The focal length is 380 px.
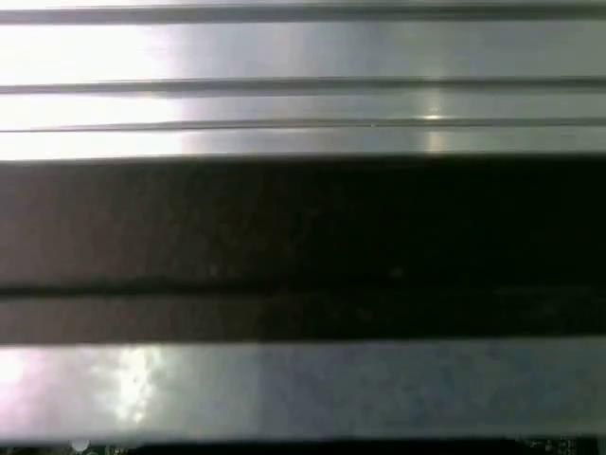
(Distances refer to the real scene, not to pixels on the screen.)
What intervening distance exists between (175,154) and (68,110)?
0.208 ft

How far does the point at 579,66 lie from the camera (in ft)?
0.658

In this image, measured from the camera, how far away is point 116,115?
0.662 ft

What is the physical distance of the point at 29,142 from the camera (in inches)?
7.89

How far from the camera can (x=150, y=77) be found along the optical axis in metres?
0.199

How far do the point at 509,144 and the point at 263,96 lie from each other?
135 mm

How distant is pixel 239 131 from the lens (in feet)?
0.665

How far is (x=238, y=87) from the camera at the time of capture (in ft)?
0.661

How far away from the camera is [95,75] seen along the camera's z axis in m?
0.199

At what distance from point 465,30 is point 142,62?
0.173m

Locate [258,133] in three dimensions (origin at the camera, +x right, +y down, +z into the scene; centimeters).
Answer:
(-2.3, -5.2, 20.1)

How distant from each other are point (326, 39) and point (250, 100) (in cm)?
5.2

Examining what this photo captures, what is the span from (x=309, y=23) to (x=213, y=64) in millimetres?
56

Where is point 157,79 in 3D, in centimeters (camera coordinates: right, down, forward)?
(-7.7, -8.1, 19.9)

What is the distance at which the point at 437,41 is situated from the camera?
0.654ft

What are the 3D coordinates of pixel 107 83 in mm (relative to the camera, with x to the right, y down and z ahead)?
(-104, -79, 200)

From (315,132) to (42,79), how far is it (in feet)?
0.489

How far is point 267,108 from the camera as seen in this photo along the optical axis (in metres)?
0.203
